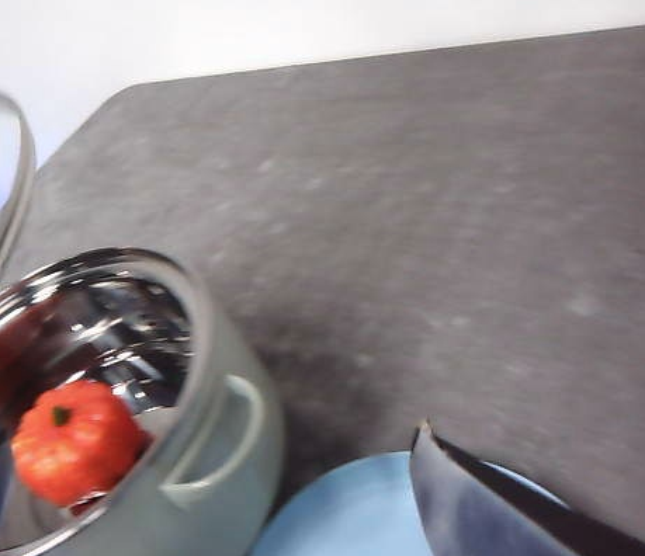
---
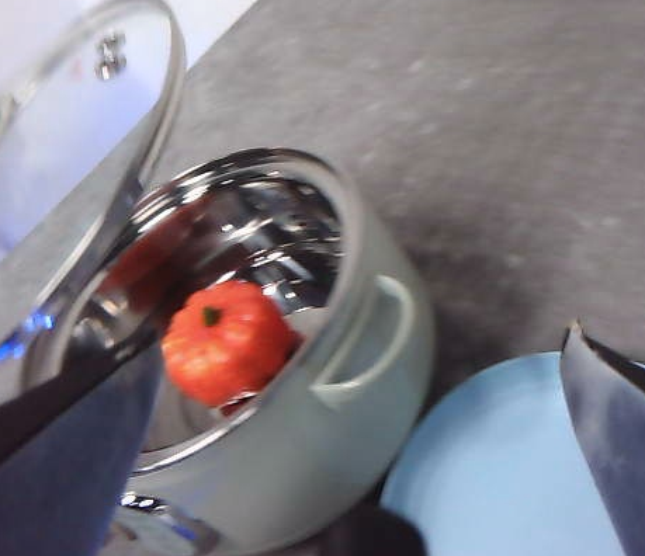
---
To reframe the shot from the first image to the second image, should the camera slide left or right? Left.
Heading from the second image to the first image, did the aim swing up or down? Up.
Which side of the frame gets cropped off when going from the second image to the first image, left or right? Left.
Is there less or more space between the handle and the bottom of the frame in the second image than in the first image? More.
